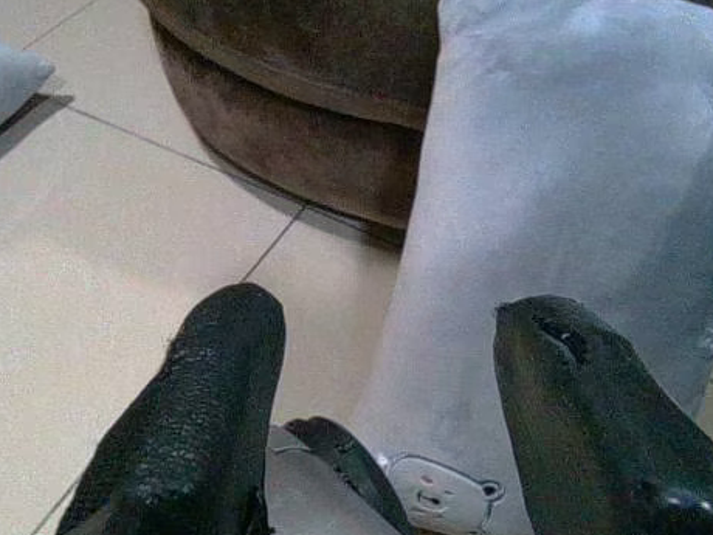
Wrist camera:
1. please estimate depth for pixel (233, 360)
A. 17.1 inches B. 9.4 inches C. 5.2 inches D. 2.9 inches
D. 2.9 inches
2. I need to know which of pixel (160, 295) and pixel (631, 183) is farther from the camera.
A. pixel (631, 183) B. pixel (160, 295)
B. pixel (160, 295)
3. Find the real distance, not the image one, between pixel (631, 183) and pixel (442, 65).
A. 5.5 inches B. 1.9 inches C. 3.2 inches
A. 5.5 inches
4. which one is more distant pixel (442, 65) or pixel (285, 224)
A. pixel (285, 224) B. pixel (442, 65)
A. pixel (285, 224)
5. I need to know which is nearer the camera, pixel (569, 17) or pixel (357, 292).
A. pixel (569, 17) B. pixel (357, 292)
A. pixel (569, 17)
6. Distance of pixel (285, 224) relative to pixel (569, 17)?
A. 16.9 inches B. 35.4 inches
A. 16.9 inches
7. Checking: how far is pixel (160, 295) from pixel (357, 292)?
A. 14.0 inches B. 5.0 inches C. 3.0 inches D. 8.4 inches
D. 8.4 inches
